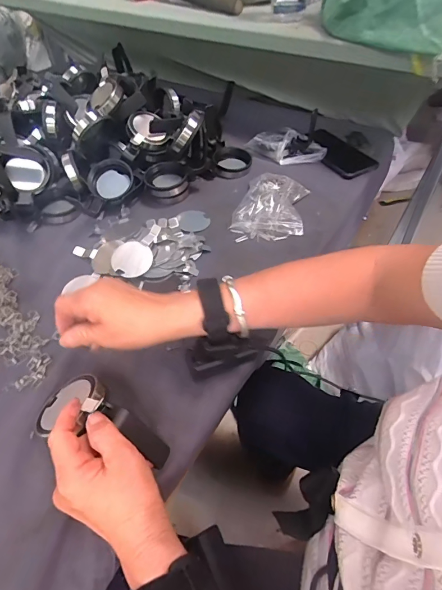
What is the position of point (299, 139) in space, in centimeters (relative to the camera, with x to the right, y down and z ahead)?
(14.6, -29.1, 68.7)

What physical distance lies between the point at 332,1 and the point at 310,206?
31.7cm

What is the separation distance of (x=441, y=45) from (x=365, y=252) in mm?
370

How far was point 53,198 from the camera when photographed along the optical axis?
2.008 ft

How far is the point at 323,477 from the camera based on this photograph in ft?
1.190

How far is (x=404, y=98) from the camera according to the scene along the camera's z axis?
694 millimetres

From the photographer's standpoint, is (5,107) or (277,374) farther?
(5,107)

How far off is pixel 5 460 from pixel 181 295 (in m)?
0.236

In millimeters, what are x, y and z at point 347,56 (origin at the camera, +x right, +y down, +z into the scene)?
(197, -371, 572)

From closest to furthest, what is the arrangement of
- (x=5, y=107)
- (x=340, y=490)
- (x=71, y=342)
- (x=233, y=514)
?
(x=340, y=490)
(x=71, y=342)
(x=5, y=107)
(x=233, y=514)

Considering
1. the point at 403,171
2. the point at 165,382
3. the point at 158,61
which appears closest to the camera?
the point at 165,382

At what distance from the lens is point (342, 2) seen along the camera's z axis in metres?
0.557

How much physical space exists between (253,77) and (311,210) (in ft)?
1.232

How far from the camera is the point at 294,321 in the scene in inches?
14.45

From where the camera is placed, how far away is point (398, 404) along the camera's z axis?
304 mm

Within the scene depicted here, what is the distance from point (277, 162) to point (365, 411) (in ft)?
1.490

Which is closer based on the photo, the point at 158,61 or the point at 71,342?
the point at 71,342

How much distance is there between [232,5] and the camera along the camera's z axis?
0.693 m

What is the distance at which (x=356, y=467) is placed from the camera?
333mm

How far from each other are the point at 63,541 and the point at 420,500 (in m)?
0.287

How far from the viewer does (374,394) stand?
768 mm

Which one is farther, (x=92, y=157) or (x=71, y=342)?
(x=92, y=157)

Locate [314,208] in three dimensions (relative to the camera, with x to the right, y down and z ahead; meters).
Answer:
(0.150, -0.137, 0.588)
